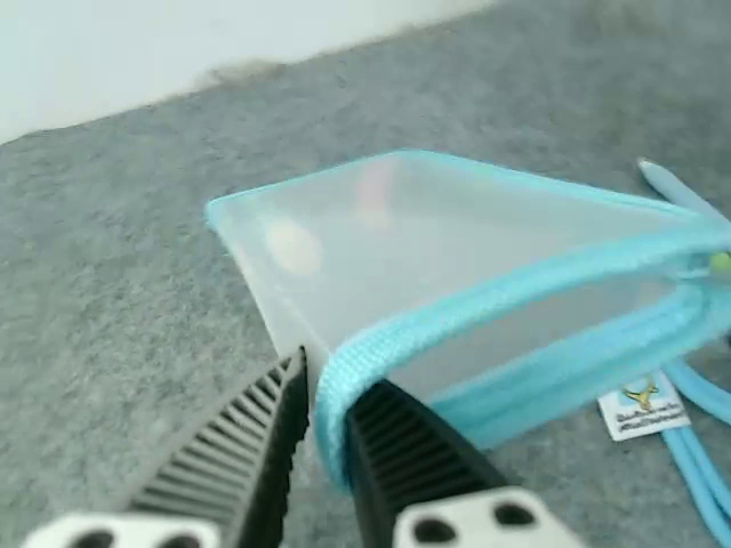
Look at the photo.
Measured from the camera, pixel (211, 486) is 8.0 cm away.
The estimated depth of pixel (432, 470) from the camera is 8.4 cm.
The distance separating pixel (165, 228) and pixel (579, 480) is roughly 23.1 cm.
